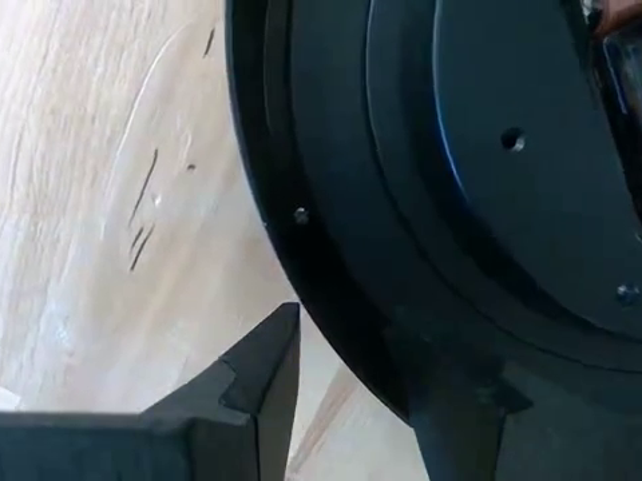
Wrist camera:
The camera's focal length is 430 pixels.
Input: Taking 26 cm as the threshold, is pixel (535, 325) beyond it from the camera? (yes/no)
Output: no
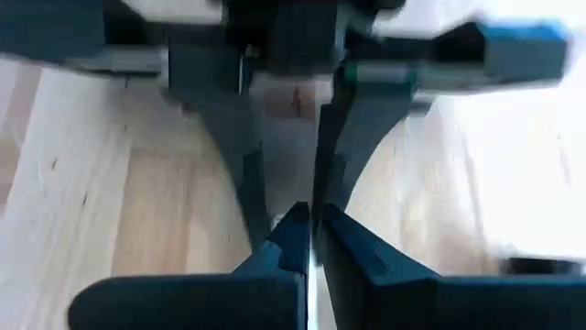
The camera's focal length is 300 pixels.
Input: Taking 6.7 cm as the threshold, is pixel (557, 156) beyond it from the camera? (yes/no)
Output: yes
